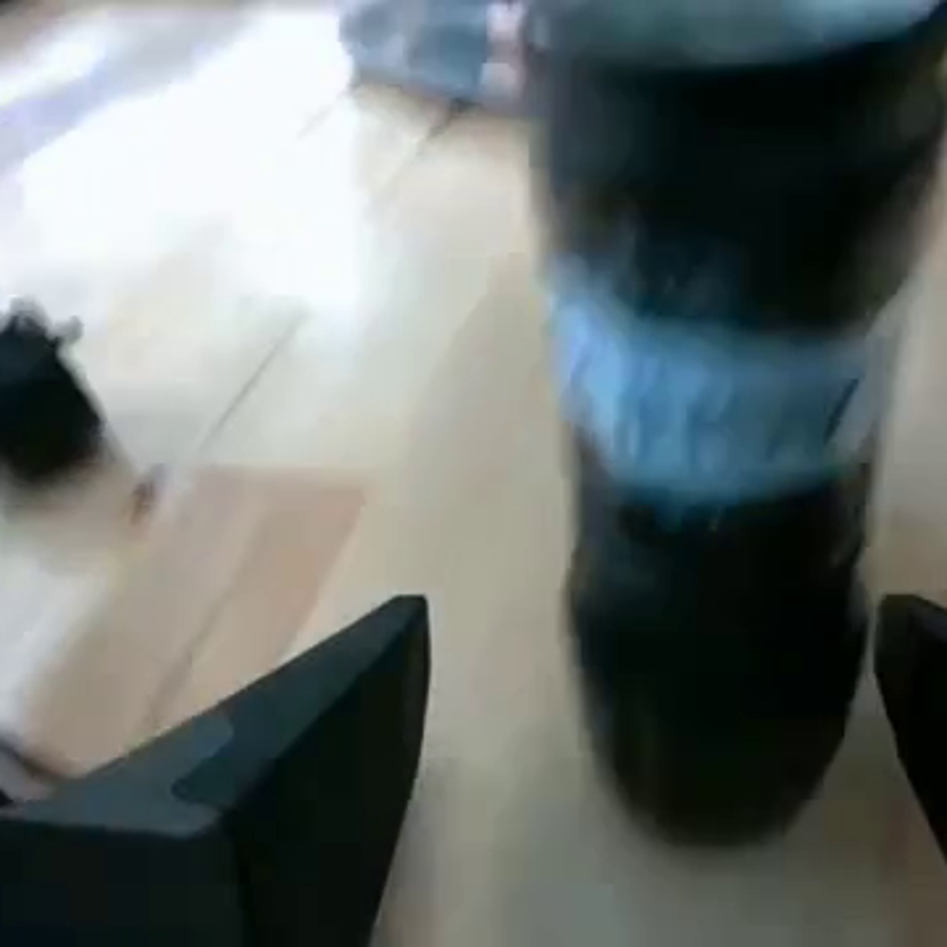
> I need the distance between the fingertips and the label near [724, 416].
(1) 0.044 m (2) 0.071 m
(1) 0.044 m
